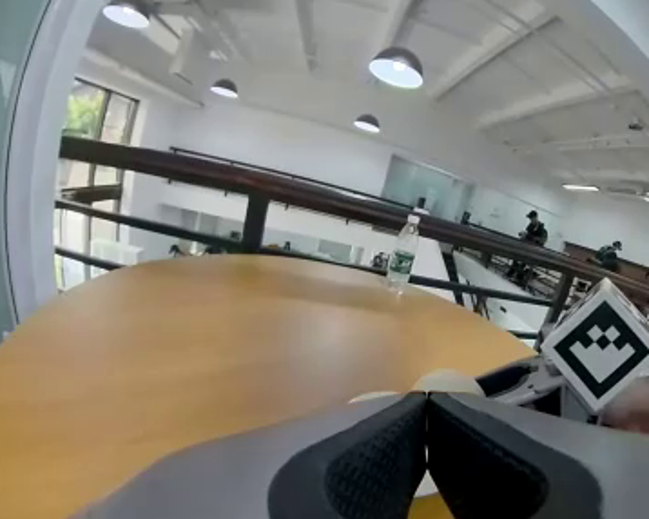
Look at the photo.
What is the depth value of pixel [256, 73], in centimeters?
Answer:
~572.3cm
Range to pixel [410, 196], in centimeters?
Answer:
~625.9cm
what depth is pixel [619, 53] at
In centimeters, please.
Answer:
~63.4cm
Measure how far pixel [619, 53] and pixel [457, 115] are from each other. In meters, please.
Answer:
~5.615m
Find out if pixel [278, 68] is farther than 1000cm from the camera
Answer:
nope
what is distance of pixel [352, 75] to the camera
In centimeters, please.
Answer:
~547.3cm
